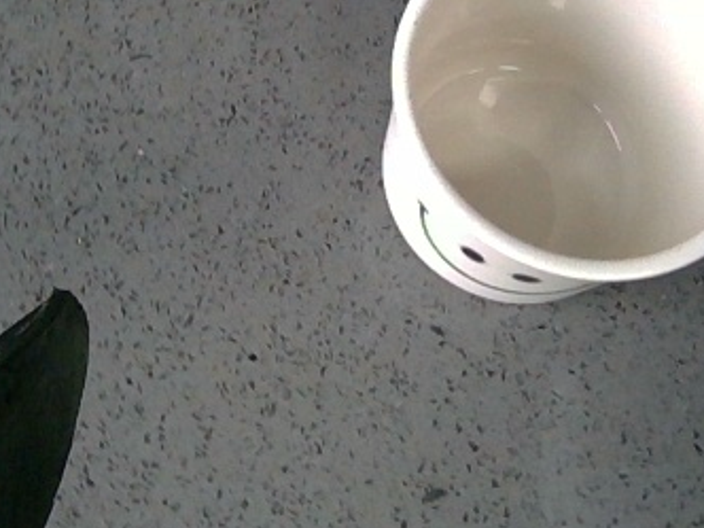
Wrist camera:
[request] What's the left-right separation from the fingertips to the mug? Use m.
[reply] right 0.071
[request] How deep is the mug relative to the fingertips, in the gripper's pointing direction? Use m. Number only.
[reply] 0.166
